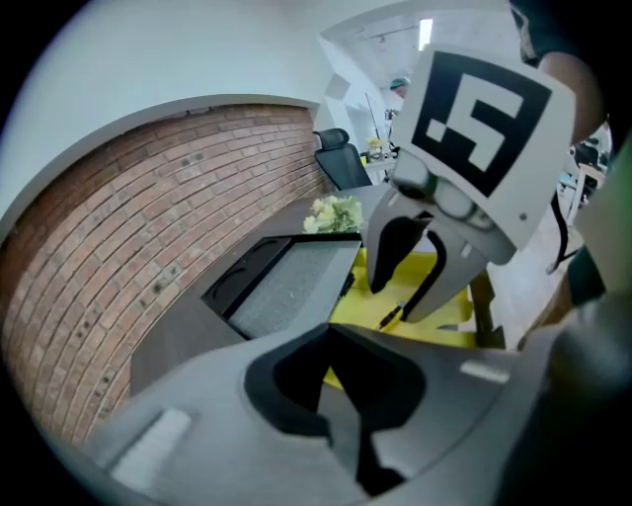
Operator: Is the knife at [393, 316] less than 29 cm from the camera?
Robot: yes
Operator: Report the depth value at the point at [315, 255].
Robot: ~25.8 cm
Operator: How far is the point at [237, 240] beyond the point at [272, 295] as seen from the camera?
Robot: ~49.1 cm
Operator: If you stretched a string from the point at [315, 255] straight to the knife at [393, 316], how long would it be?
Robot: ~15.4 cm
